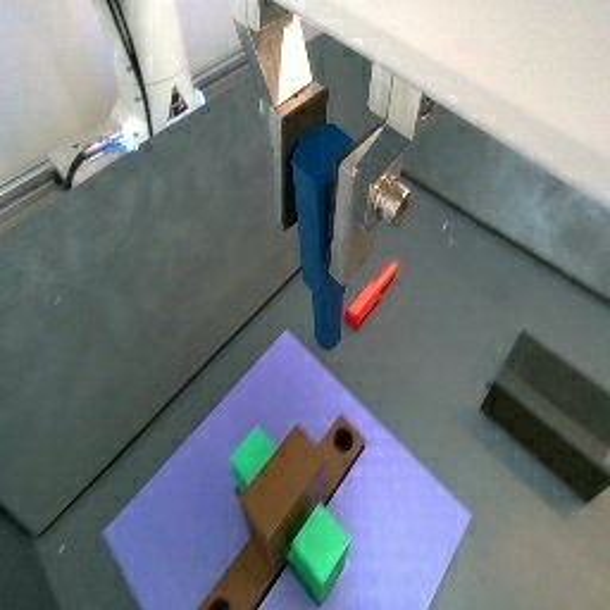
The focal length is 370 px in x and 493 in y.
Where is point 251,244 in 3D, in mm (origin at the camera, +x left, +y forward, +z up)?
(62, 501, 64)

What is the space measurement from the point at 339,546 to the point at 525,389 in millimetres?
300

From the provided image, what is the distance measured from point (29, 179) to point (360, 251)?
776mm

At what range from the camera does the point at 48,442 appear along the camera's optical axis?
374mm

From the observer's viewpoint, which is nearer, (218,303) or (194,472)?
(194,472)

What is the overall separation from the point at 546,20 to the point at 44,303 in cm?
43.6

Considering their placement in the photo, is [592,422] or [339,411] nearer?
[339,411]

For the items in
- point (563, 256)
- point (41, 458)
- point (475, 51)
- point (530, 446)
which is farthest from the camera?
point (563, 256)

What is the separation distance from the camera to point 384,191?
110 mm

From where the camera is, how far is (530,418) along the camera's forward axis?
38.3cm

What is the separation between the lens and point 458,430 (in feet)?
1.38

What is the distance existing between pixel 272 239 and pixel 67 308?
0.26 meters

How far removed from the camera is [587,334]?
483mm

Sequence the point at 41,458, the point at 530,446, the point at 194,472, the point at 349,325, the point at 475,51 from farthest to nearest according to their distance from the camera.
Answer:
the point at 349,325 → the point at 530,446 → the point at 41,458 → the point at 194,472 → the point at 475,51

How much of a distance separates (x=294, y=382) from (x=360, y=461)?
91mm

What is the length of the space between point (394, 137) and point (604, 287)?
0.56 meters

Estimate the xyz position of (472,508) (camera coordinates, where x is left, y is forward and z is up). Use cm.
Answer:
(-18.0, 37.9, -15.5)

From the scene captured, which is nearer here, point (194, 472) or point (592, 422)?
point (194, 472)

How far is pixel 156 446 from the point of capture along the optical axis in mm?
419

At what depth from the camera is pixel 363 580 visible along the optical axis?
0.990 ft

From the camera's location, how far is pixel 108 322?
0.41 metres

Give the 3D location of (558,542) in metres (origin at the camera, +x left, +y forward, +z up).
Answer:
(-0.256, 0.362, -0.172)

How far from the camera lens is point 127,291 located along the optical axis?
41.8 centimetres
